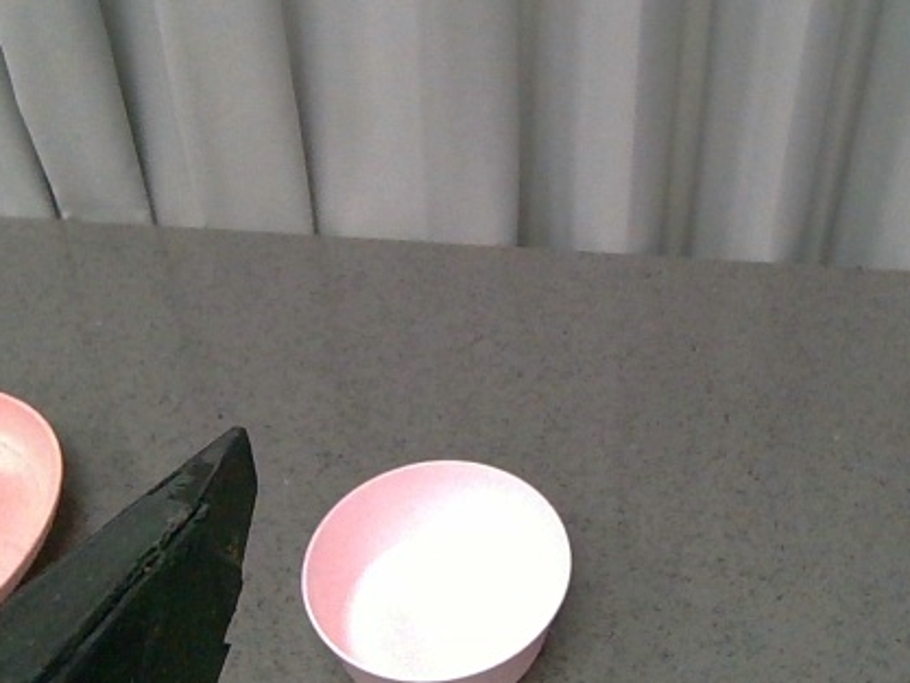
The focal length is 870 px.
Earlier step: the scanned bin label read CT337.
What's the planar correction from the current tool axis to the bowl at (437, 583)? Reply in plain English. Answer: 0.05 m to the left and 0.29 m down should do it.
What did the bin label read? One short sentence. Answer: The bin label read CT337.
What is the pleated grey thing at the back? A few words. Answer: A grey curtain
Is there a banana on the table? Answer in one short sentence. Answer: No, there is no banana on the table.
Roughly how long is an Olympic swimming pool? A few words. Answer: About 50 metres
How far ahead of your fingertips is the bowl at (437, 583), counting only the way the gripper faces? Reply in plain English. Answer: 0.22 m in the pointing direction.
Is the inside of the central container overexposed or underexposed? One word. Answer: Overexposed
